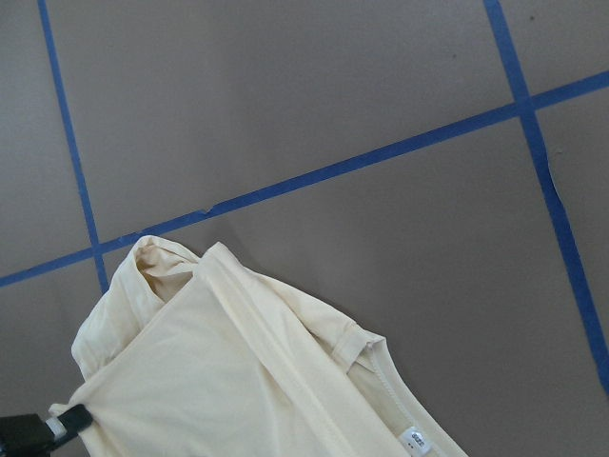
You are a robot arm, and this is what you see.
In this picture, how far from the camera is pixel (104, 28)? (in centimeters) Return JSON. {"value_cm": 42.8}
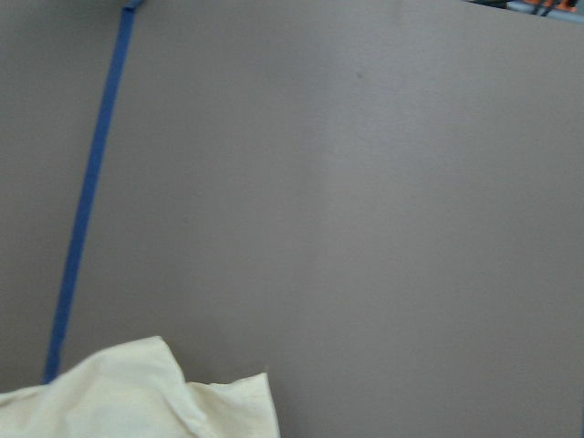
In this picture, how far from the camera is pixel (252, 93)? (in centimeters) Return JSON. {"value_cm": 32.6}
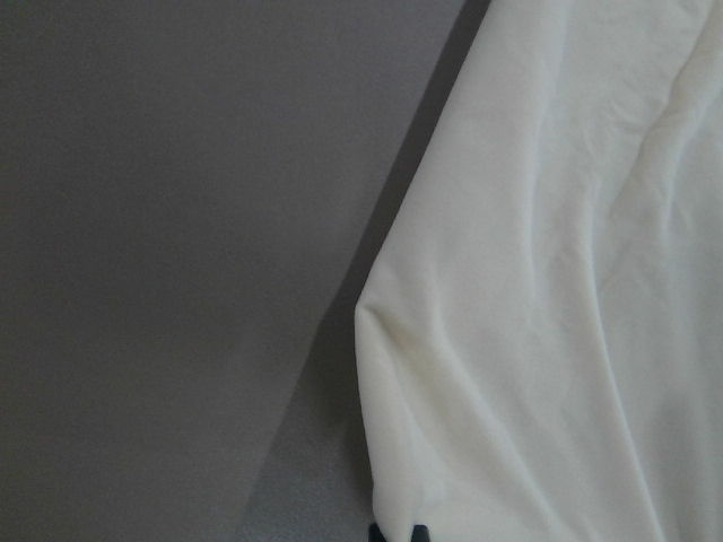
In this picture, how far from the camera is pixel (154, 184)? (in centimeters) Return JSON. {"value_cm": 16.2}
